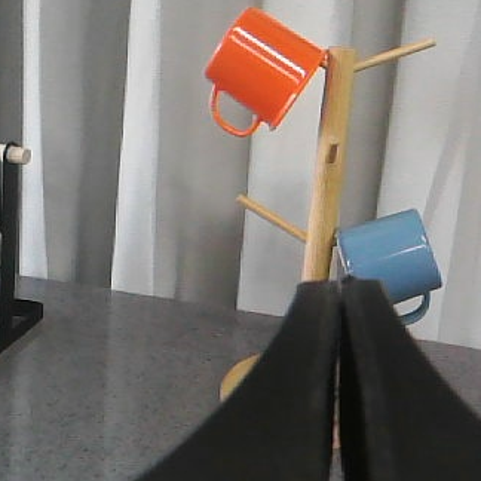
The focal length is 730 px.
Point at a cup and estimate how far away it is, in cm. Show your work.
Location: (263, 63)
Endpoints: (215, 50), (292, 102)
Size in the image = sqrt((292 - 215)**2 + (102 - 50)**2) = 93 px
Actual size ~ 6.7 cm
Depth = focal length * actual size / size in the image = 730 * 6.7 / 93 = 52.6 cm
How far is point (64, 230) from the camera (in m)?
0.786
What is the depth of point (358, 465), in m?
0.082
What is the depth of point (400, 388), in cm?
8.0
